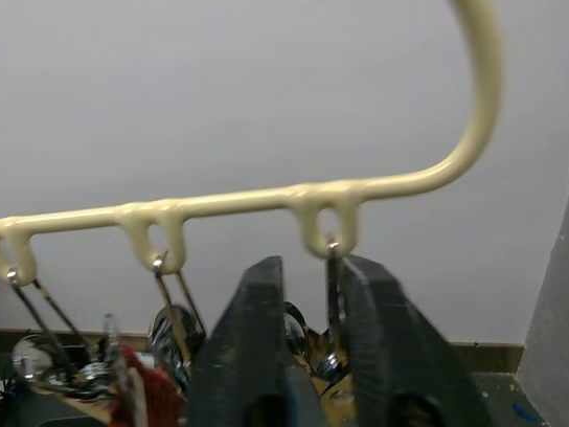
farther one between the spot at pixel x=218, y=77 and the spot at pixel x=463, y=152	The spot at pixel x=218, y=77
the spot at pixel x=463, y=152–the spot at pixel x=213, y=206 distance	0.078 metres
the spot at pixel x=259, y=310 range from camera	0.076 metres
